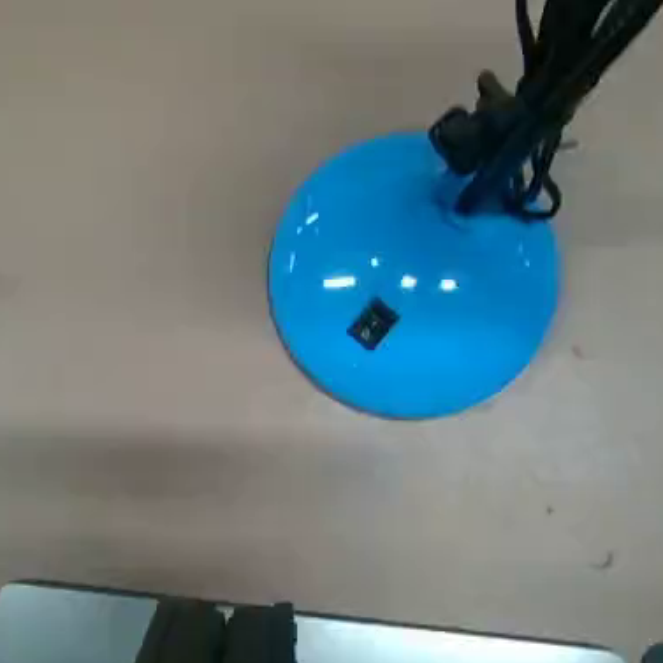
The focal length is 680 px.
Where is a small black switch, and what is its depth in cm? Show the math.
Pixel: (368, 326)
Endpoints: (357, 342), (388, 306)
Span in the image = √((388 - 357)² + (342 - 306)²) = 48 px
Physical span ≈ 2.1 cm
Depth = focal length · physical span / span in the image = 680 · 2.1 / 48 = 29.8 cm
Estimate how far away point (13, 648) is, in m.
0.333
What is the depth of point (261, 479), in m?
0.337
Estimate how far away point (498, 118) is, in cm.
24.8
